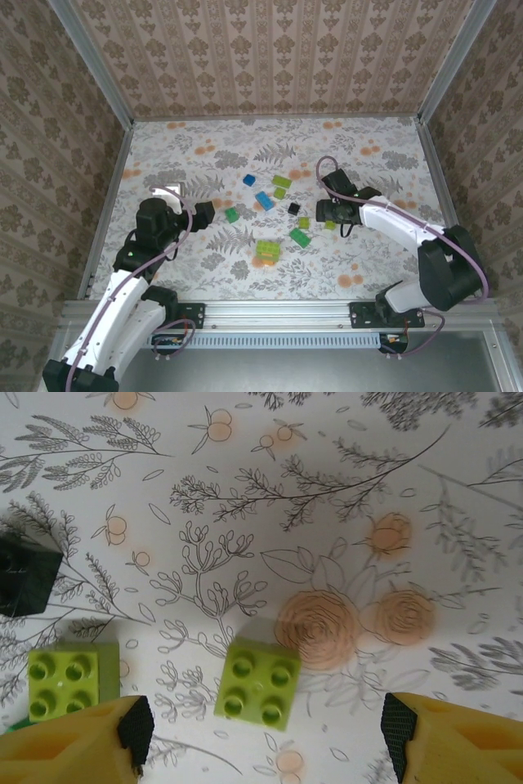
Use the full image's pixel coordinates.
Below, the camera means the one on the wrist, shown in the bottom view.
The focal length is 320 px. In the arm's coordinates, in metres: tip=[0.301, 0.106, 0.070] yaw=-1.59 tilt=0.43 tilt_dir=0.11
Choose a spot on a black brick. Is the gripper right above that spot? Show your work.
Black brick: pixel (24, 575)
Going straight down, the gripper lands at: (272, 672)
Gap right in the image: about -0.105 m
Gap up in the image: about 0.042 m
Image right, in the arm's axes = (cos(yaw), sin(yaw)) = (cos(-1.59), sin(-1.59)) = (-0.019, -1.000)
Image up, in the arm's axes = (-sin(yaw), cos(yaw)) = (1.000, -0.019)
Move = gap right * image right + gap up * image up = -0.105 * (-0.019, -1.000) + 0.042 * (1.000, -0.019) = (0.044, 0.104) m
Goal = tip + move = (0.301, 0.106) + (0.044, 0.104) = (0.345, 0.210) m
Distance to move = sqrt(0.044^2 + 0.104^2) = 0.113 m
Lined up (within 0.02 m)? 0.113 >= 0.02, so no
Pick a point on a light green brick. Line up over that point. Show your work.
Light green brick: pixel (258, 684)
Going straight down, the gripper lands at: (272, 672)
Gap right in the image: about -0.006 m
Gap up in the image: about -0.005 m
Image right, in the arm's axes = (cos(yaw), sin(yaw)) = (cos(-1.59), sin(-1.59)) = (-0.019, -1.000)
Image up, in the arm's axes = (-sin(yaw), cos(yaw)) = (1.000, -0.019)
Move = gap right * image right + gap up * image up = -0.006 * (-0.019, -1.000) + (-0.005) * (1.000, -0.019) = (-0.005, 0.006) m
Goal = tip + move = (0.301, 0.106) + (-0.005, 0.006) = (0.296, 0.112) m
Distance to move = sqrt((-0.005)^2 + 0.006^2) = 0.008 m
Lined up before moving (within 0.02 m)? 0.008 < 0.02, so yes
